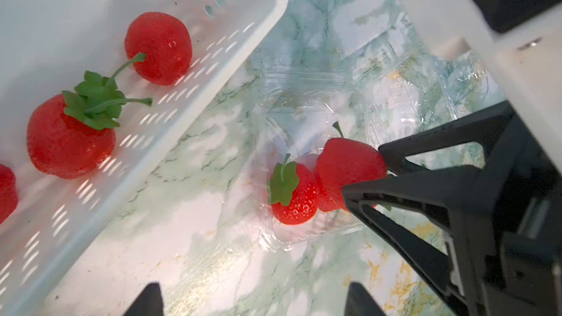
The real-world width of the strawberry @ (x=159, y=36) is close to 0.04 m.
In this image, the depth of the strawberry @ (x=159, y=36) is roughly 0.19 m.
